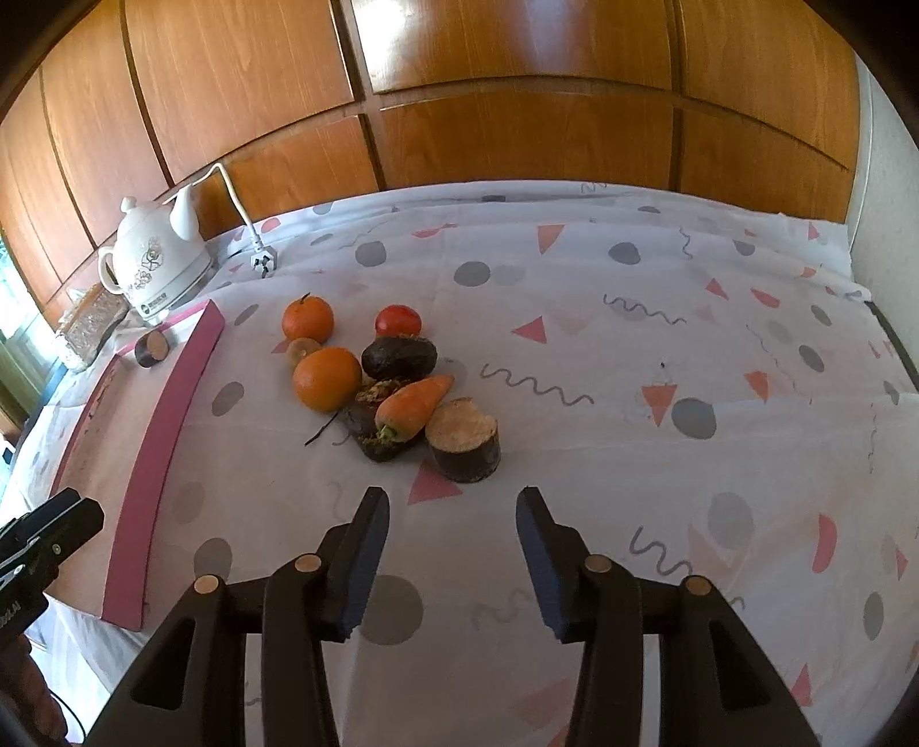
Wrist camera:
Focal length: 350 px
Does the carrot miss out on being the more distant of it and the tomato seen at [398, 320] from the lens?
Yes.
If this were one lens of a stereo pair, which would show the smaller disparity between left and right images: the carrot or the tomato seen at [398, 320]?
The tomato.
